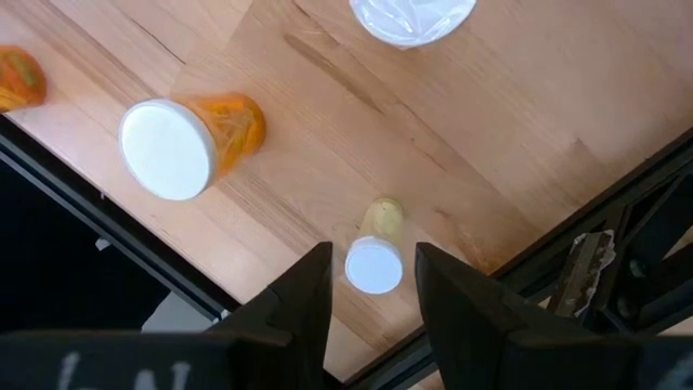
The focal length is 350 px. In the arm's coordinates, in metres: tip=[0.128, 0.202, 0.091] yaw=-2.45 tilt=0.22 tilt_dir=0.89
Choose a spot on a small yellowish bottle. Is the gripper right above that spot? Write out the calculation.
Small yellowish bottle: at (375, 260)
Going straight down, the gripper lands at: (402, 161)
Gap right in the picture ≈ -0.006 m
Gap up in the picture ≈ -0.026 m
Picture right, in the arm's axes = (cos(yaw), sin(yaw)) = (cos(-2.45), sin(-2.45)) = (-0.770, -0.638)
Picture up, in the arm's axes = (-sin(yaw), cos(yaw)) = (0.638, -0.770)
Move = gap right × picture right + gap up × picture up = -0.006 × (-0.770, -0.638) + (-0.026) × (0.638, -0.770) = (-0.012, 0.024) m
Target = tip + move = (0.128, 0.202) + (-0.012, 0.024) = (0.116, 0.226) m
Length of the move = √((-0.012)² + 0.024²) = 0.027 m
Lined up (within 0.02 m)? 0.027 ≥ 0.02, so no
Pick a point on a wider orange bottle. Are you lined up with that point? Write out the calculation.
Wider orange bottle: at (182, 141)
Going straight down, the gripper lands at: (402, 161)
Gap right in the picture ≈ -0.086 m
Gap up in the picture ≈ 0.025 m
Picture right, in the arm's axes = (cos(yaw), sin(yaw)) = (cos(-2.45), sin(-2.45)) = (-0.770, -0.638)
Picture up, in the arm's axes = (-sin(yaw), cos(yaw)) = (0.638, -0.770)
Move = gap right × picture right + gap up × picture up = -0.086 × (-0.770, -0.638) + 0.025 × (0.638, -0.770) = (0.082, 0.036) m
Target = tip + move = (0.128, 0.202) + (0.082, 0.036) = (0.210, 0.238) m
Length of the move = √(0.082² + 0.036²) = 0.090 m
Lined up (within 0.02 m)? 0.090 ≥ 0.02, so no
